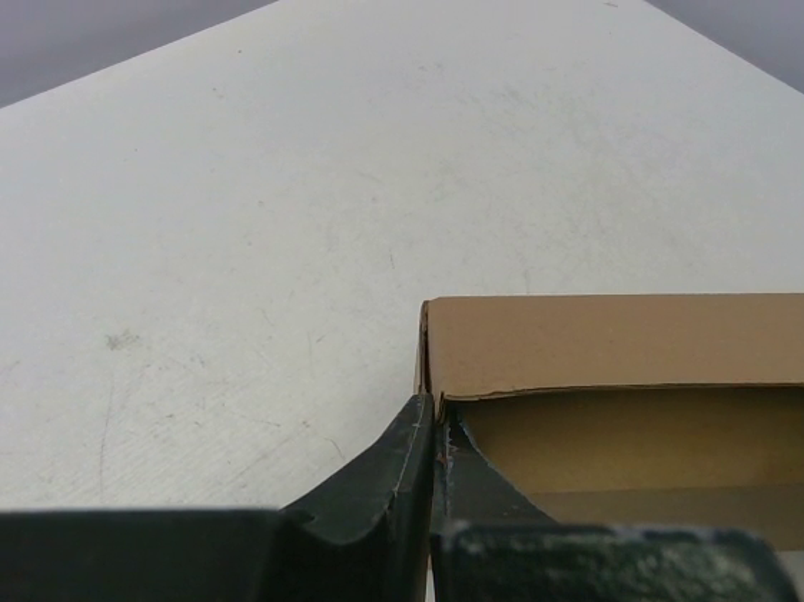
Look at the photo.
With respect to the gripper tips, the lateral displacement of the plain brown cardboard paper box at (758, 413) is 0.097 meters right.
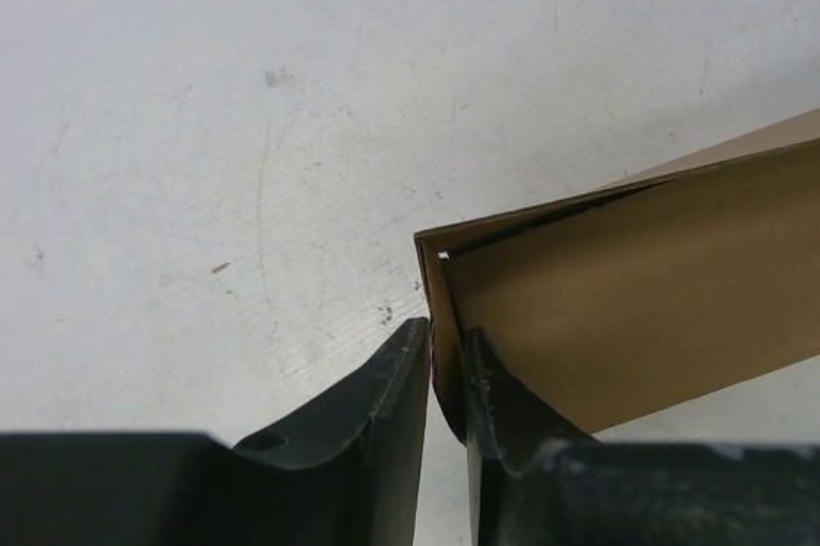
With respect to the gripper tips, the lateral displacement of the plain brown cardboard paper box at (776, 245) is 0.096 meters right.
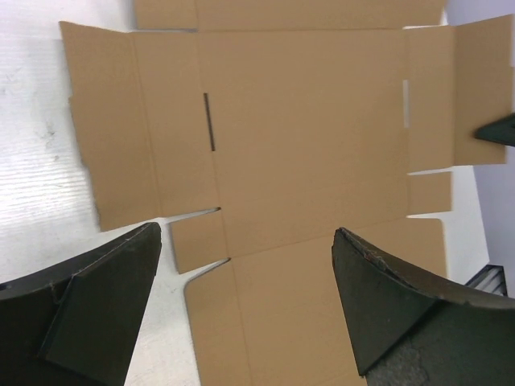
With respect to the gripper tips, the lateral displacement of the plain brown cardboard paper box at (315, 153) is 0.079 meters right.
